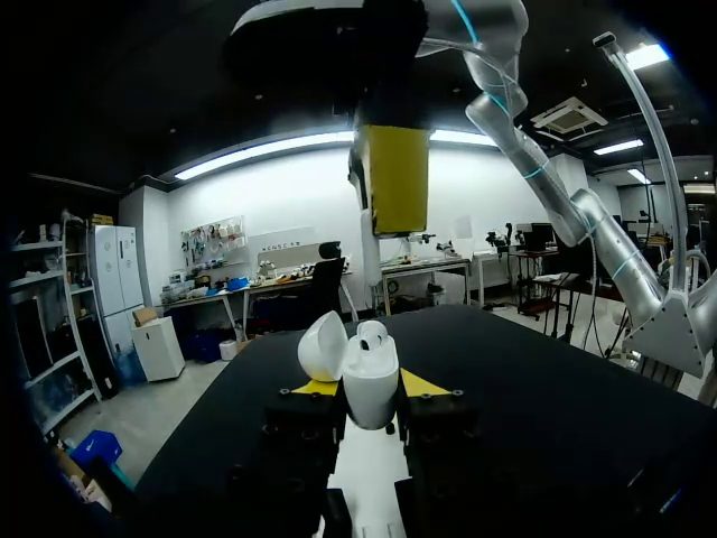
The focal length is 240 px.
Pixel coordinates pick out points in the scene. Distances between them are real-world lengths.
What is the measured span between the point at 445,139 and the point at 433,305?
2351 mm

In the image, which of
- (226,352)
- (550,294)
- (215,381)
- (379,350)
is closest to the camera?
(379,350)

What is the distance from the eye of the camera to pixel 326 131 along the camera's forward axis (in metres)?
2.431

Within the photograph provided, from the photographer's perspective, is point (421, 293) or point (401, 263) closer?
point (401, 263)

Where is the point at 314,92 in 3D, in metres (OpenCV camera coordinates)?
(-0.766, -2.395, 2.198)

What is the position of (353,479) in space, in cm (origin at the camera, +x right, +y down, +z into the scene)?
(-2.1, 18.8, 16.7)

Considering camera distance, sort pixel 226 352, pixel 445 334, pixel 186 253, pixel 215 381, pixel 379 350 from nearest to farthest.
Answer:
pixel 379 350
pixel 215 381
pixel 445 334
pixel 226 352
pixel 186 253

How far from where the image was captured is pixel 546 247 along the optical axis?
2494 mm

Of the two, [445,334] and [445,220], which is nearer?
[445,334]

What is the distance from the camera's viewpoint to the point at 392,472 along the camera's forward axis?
17.2 centimetres

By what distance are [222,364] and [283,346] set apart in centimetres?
223.1

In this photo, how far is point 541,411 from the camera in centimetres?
20.7

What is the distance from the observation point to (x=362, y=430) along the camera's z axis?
9.46 inches

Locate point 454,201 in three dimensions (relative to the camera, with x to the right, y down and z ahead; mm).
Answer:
(1147, -1174, 3153)

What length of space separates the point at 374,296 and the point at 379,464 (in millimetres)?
2748

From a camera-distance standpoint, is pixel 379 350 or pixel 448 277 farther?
pixel 448 277

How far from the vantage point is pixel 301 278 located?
2.504 meters

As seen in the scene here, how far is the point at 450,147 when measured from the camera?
10.205 ft

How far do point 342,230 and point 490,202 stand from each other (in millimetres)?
2300

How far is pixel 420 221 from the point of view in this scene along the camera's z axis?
0.082 meters

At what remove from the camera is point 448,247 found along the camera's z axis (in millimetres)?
2508

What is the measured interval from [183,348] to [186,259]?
138.2 cm

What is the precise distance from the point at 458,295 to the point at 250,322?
8.523 feet
